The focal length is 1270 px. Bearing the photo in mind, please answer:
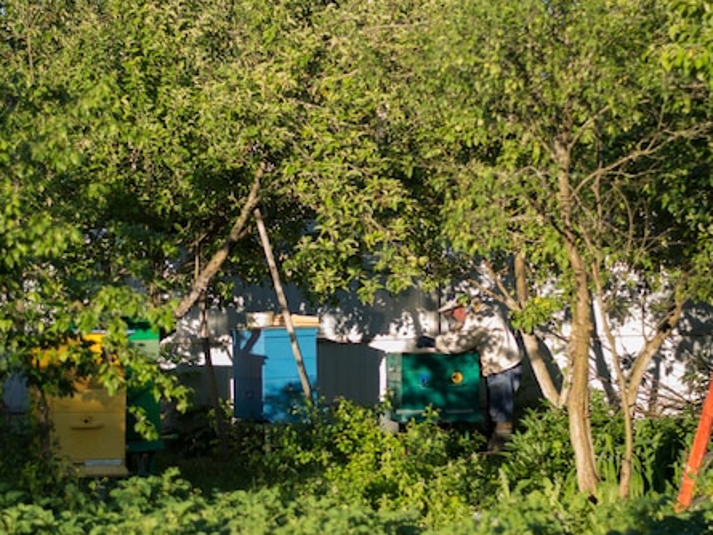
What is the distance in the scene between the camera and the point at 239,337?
55.7 ft

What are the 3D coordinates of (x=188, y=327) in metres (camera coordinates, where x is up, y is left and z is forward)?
(-0.97, 2.71, 20.47)

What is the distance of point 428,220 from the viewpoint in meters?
13.1

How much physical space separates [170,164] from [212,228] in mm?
1593

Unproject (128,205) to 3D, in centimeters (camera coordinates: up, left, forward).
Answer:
(64, 236, 1313)

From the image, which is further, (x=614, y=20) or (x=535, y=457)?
(x=535, y=457)

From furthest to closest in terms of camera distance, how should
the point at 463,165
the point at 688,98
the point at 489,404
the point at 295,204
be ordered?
the point at 489,404
the point at 295,204
the point at 463,165
the point at 688,98

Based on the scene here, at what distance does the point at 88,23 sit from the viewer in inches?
630

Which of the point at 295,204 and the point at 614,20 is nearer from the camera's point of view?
the point at 614,20

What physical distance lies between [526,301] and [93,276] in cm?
445

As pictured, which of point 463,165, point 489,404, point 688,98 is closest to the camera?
point 688,98

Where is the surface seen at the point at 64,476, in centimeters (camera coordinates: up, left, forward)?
(-166, 231, 1005)

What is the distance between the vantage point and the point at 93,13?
59.8ft

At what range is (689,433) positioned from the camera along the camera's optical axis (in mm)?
13558

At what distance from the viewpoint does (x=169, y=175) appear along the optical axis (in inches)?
535

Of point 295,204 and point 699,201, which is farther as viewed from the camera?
point 295,204

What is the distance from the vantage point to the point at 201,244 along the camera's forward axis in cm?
1476

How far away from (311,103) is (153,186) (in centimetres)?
192

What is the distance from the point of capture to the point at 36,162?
10.3m

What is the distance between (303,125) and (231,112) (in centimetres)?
77

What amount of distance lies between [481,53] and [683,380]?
6857mm

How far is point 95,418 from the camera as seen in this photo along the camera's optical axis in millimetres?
11688

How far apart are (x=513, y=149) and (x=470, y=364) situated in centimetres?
608
